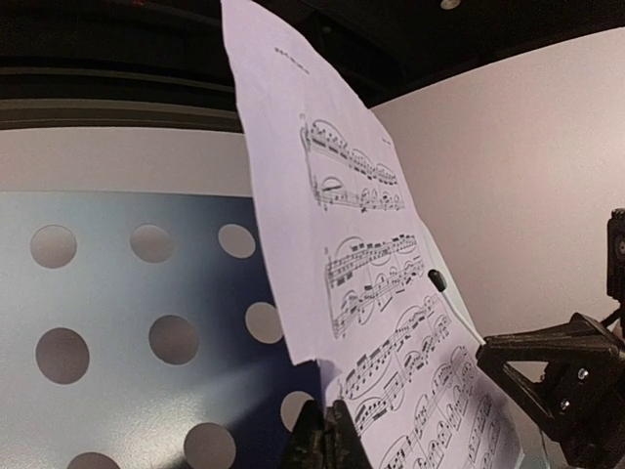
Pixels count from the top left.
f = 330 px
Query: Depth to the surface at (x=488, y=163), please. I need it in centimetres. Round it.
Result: Around 54 centimetres.
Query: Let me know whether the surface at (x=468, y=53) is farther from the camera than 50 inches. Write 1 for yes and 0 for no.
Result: 1
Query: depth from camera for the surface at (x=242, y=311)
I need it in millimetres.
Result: The camera is 145 millimetres from the surface at (x=242, y=311).
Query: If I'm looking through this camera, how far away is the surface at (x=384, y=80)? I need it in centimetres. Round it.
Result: Looks like 315 centimetres.
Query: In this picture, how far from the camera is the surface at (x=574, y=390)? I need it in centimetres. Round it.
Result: Roughly 14 centimetres.
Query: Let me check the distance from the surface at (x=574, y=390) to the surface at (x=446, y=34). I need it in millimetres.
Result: Looks like 3063 millimetres.
